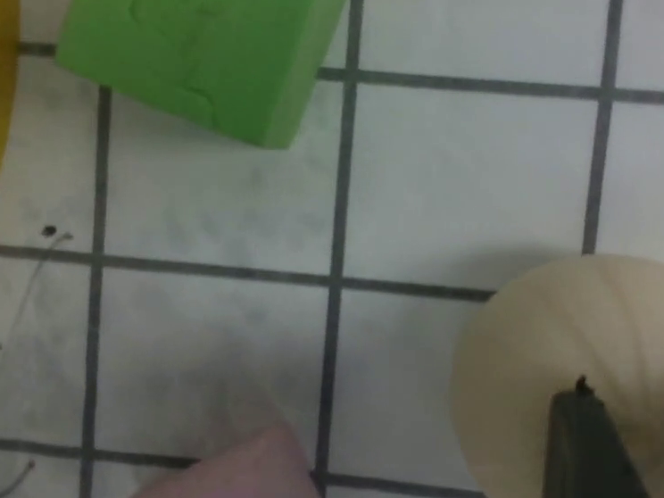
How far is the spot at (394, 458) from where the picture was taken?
That's 6.4 inches.

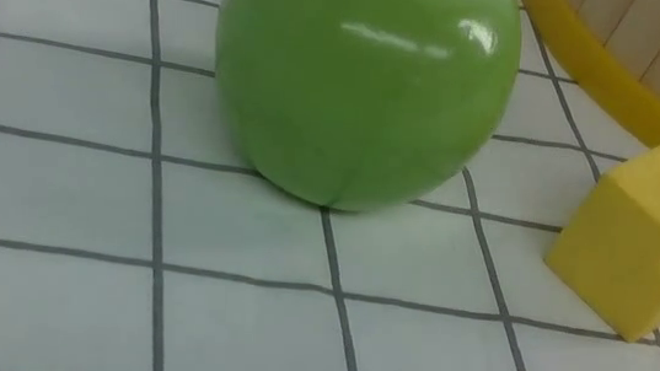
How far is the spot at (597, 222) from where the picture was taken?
That's 12.1 inches.

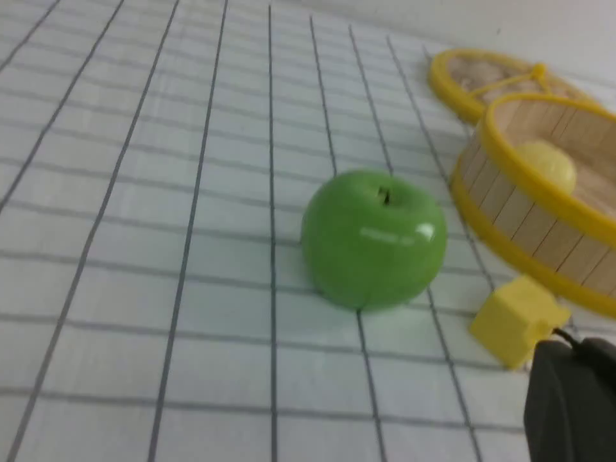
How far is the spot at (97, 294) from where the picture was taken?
That's 11.3 inches.

